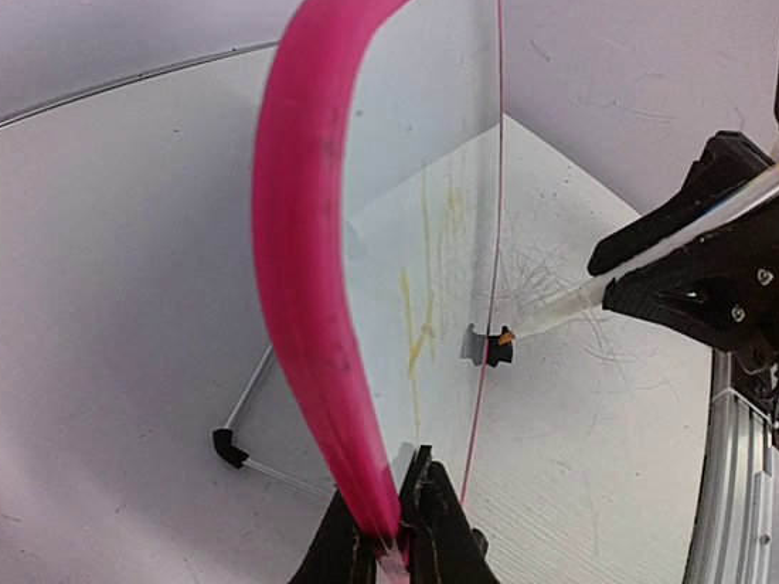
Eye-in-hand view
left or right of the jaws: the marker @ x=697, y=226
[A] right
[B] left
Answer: [A] right
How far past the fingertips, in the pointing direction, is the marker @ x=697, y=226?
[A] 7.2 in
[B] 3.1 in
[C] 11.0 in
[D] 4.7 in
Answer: [B] 3.1 in
